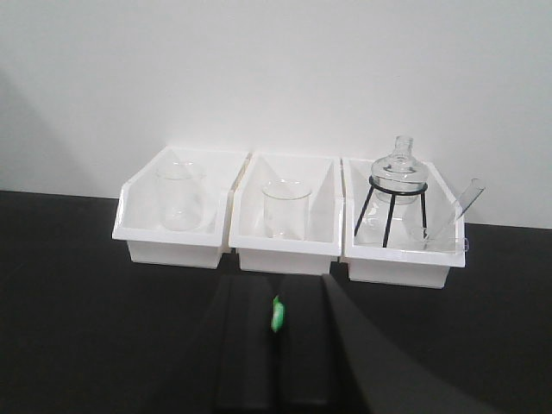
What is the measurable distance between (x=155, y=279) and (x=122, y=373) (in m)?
0.16

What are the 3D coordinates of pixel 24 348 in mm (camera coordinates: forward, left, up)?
(480, 283, -171)

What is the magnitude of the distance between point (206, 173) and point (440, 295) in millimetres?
427

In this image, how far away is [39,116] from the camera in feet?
2.56

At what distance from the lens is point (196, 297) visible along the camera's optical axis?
0.56m

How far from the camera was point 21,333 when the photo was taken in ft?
1.64

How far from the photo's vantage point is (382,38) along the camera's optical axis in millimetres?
669

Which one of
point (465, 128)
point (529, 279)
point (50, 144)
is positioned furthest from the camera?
point (50, 144)

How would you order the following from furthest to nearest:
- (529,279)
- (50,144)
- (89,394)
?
1. (50,144)
2. (529,279)
3. (89,394)

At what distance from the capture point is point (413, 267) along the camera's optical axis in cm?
57.5

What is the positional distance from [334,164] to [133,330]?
402mm

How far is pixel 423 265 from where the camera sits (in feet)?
1.87

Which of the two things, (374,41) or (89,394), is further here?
(374,41)

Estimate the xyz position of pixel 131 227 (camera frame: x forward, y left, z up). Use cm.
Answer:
(61.3, 21.0, -4.8)

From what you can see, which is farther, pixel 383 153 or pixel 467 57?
pixel 383 153

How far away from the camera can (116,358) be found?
46.9cm

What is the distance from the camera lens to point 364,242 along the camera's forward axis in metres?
0.62

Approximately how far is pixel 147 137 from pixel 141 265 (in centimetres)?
25.5

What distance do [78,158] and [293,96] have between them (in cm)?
41.8

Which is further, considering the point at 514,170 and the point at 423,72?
the point at 514,170

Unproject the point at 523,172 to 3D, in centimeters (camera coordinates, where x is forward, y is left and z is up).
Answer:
(73.4, -41.2, 3.5)

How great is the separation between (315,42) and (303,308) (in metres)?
0.64

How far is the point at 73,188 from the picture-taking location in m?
0.83
